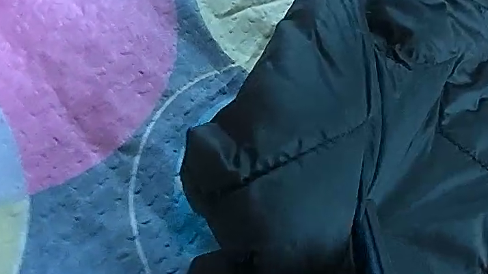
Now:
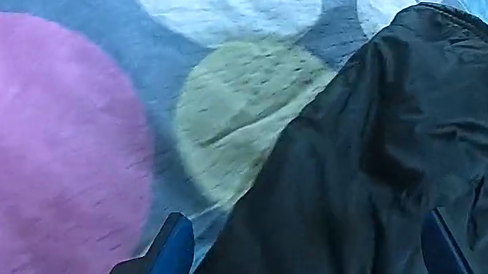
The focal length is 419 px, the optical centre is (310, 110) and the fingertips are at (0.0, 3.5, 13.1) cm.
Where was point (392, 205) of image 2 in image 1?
[388, 53]
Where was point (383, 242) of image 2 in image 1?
[383, 78]
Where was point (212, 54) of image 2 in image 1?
out of view
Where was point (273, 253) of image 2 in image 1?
[299, 83]
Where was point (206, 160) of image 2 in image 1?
[224, 28]
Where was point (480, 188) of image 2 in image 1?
[458, 64]
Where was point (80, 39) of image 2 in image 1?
out of view
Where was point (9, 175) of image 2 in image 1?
[38, 26]
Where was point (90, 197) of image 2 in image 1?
[118, 48]
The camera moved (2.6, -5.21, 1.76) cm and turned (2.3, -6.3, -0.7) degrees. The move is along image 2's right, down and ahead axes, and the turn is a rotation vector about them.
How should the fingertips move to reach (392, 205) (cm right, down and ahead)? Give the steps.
Match in image 1: (388, 53)
Lens distortion: small
With the camera's turn undone = (388, 53) rotated by (-2.3, 6.3, 0.7) degrees = (437, 70)
Shift in y = 70 - 205 = -135 px
Pixels from centre = 70 - 110 = -40 px
Depth = (focal length × move down - pixels from centre × move ahead) / shift = (419 × (-5.21) - (-40) × 1.76) / (-135) = (-2182.99 - (-70.4)) / (-135) = -2112.59 / (-135) = 15.6 cm
Right of the camera = (x - centre x) × depth / focal length = (392 - 310) × 15.6 / 419 = 3.1 cm
Down from the camera = (y - centre y) × depth / focal length = (205 - 110) × 15.6 / 419 = 3.5 cm
Offset = (right, down, depth) - fingertips = (3.1, 3.5, 15.6) - (0.0, 3.5, 13.1) = (3.1, 0.0, 2.5) cm
Between the fingers? no
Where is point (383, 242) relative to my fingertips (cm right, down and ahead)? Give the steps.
Match in image 1: (383, 78)
Lens distortion: small
With the camera's turn undone = (383, 78) rotated by (-2.3, 6.3, 0.7) degrees = (432, 95)
Shift in y = 95 - 242 = -147 px
Pixels from centre = 95 - 110 = -15 px
Depth = (focal length × move down - pixels from centre × move ahead) / shift = (419 × (-5.21) - (-15) × 1.76) / (-147) = (-2182.99 - (-26.4)) / (-147) = -2156.59 / (-147) = 14.7 cm
Right of the camera ≈ 2.7 cm
Down from the camera ≈ 4.8 cm
Offset = (right, down, depth) - fingertips = (2.7, 4.8, 14.7) - (0.0, 3.5, 13.1) = (2.7, 1.3, 1.6) cm
Between the fingers? maybe
